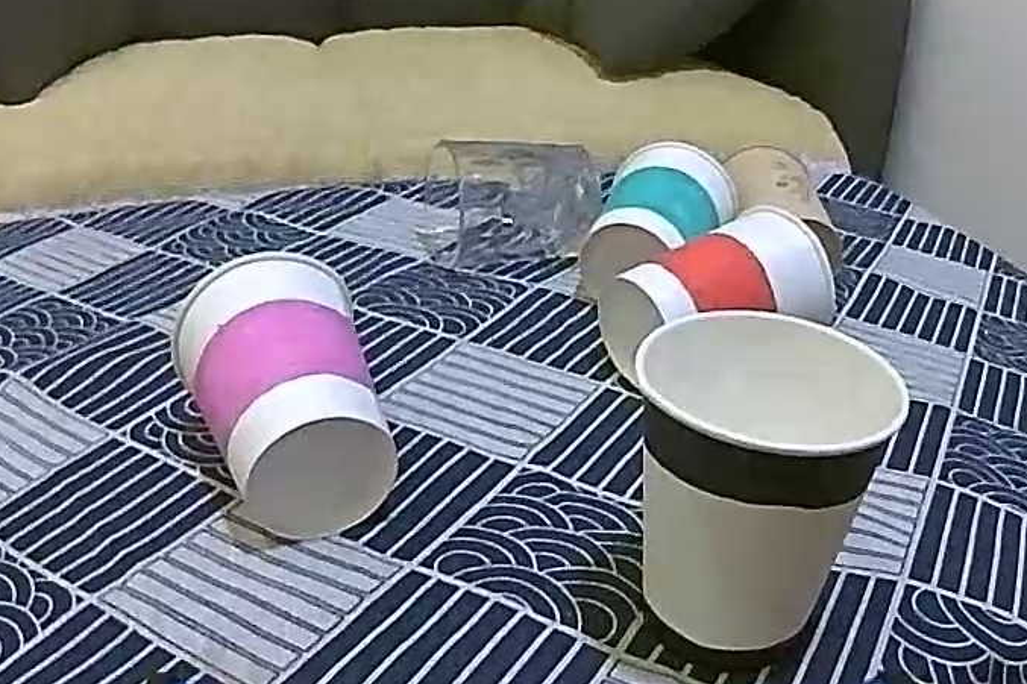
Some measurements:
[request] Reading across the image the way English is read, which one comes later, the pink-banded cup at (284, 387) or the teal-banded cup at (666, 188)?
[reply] the teal-banded cup
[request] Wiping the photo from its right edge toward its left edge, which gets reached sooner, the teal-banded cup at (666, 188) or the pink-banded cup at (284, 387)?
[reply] the teal-banded cup
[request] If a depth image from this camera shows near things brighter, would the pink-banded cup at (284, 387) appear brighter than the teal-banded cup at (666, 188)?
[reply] yes
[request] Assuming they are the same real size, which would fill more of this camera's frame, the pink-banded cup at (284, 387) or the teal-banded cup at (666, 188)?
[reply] the pink-banded cup
